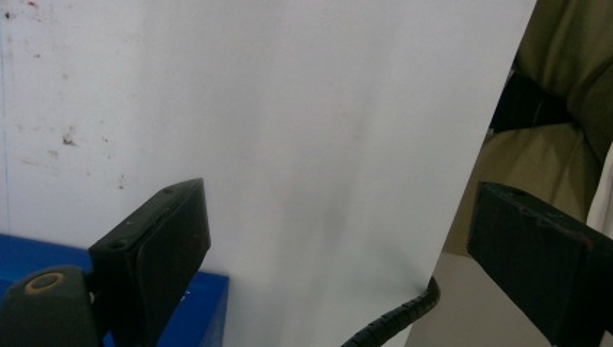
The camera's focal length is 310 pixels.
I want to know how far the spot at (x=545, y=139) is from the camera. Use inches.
13.0 in.
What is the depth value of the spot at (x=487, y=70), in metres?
0.186 m.
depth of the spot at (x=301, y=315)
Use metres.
0.236 m.
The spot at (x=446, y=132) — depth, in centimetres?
19.7 cm.
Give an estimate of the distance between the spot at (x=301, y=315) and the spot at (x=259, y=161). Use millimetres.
123 mm.
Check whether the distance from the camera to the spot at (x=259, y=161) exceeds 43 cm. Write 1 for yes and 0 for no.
0
